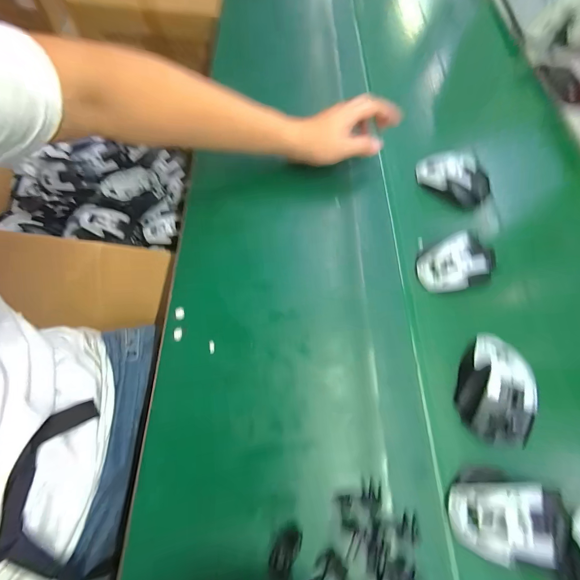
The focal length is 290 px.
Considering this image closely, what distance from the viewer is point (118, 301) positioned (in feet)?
1.658

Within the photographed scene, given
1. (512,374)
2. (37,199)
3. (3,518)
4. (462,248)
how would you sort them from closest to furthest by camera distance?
(3,518) → (512,374) → (462,248) → (37,199)

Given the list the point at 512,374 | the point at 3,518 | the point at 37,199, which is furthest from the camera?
the point at 37,199

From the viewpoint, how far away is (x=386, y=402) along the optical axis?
0.319 m

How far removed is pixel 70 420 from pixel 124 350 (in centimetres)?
12.6

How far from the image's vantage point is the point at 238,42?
1210mm

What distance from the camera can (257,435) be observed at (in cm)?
30.3

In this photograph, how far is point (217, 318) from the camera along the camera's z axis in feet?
1.194

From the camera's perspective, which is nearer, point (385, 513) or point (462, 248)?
point (385, 513)

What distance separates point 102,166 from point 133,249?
0.247m

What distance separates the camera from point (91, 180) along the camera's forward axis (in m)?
0.615

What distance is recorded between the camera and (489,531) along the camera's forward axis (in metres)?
0.268

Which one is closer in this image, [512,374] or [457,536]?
[457,536]

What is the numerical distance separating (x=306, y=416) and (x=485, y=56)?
1.055m

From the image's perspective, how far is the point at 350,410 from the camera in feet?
1.038

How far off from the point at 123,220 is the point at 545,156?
1.114m

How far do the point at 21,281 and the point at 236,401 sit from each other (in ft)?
1.317

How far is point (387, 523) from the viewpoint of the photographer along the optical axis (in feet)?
0.904

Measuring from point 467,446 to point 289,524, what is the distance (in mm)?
208

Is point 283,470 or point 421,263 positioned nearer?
point 283,470

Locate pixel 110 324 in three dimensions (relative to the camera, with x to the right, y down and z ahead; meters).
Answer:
(-0.309, 0.059, 0.498)

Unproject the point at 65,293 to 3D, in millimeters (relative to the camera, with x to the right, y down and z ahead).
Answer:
(-366, 7, 474)

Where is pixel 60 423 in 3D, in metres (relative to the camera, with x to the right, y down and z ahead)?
(-0.241, 0.140, 0.306)
